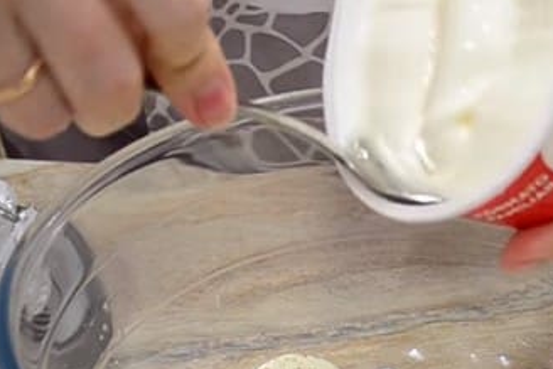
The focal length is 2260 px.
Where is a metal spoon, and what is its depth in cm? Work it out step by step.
Pixel: (346, 159)
Endpoints: (241, 106), (440, 203)
Size in pixels = sqrt((440 - 241)^2 + (203 - 106)^2) = 221 px
Actual size ≈ 6.8 cm
Distance = focal length * actual size / size in pixels = 2260 * 6.8 / 221 = 69.5 cm
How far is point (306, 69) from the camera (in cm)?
93.3
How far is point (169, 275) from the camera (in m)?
0.80
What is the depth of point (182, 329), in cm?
81.0
